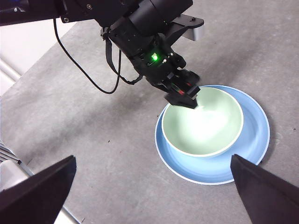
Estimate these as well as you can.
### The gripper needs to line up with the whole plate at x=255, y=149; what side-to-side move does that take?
0.172 meters right

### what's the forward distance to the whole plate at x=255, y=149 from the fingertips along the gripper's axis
Approximately 0.205 meters

